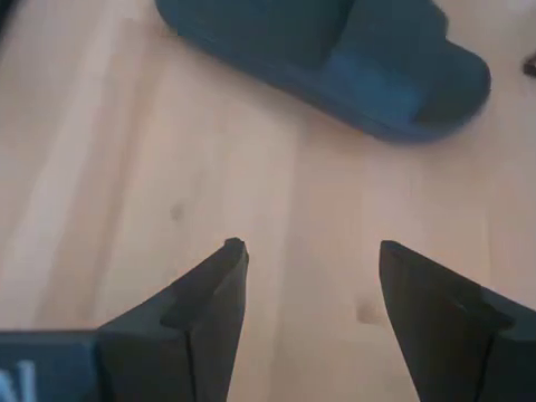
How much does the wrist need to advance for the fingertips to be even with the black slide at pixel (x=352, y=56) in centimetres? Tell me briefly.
12.1 cm or so.
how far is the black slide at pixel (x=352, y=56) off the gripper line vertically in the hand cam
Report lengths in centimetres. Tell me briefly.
5.9 cm up.
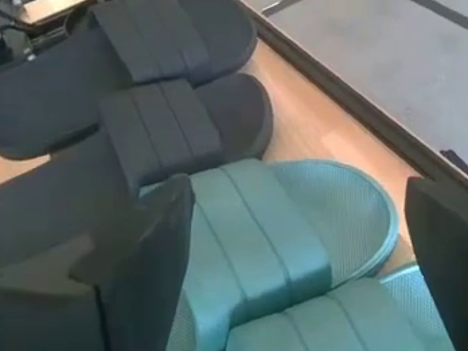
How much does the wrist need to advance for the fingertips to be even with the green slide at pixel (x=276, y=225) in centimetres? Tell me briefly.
10.1 cm or so.
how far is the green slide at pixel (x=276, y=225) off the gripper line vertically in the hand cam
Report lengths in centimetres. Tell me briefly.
7.1 cm down.
